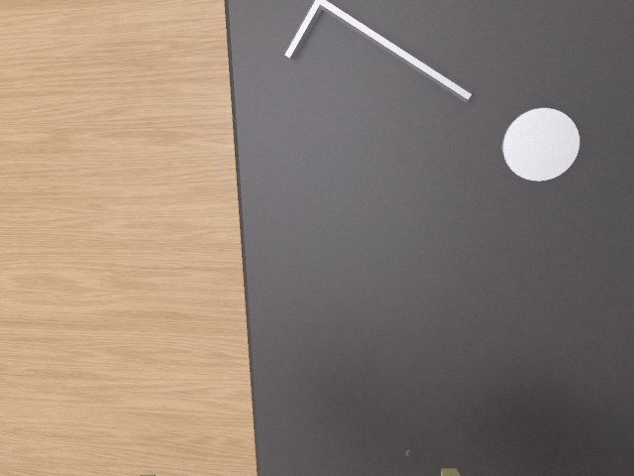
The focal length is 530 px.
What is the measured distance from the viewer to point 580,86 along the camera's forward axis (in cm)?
14.9

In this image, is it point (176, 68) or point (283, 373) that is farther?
point (176, 68)

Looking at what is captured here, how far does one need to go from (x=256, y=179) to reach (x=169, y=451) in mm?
977

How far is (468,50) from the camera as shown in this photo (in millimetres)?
152

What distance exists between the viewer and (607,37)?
14.5cm

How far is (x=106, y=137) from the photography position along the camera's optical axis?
0.892 metres

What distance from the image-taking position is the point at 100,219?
0.928 meters

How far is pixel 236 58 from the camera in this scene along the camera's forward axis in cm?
16.4

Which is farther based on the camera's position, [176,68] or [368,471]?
[176,68]

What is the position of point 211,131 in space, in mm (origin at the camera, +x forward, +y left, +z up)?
(856, 171, 173)

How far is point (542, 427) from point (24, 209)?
3.249 ft

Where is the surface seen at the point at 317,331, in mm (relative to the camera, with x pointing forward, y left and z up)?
(180, 0, -32)

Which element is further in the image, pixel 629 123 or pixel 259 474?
pixel 259 474

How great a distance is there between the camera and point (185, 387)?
3.191 ft

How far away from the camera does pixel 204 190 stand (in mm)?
881

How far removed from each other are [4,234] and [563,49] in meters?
1.046

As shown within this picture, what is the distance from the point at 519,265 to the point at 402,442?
7.3cm
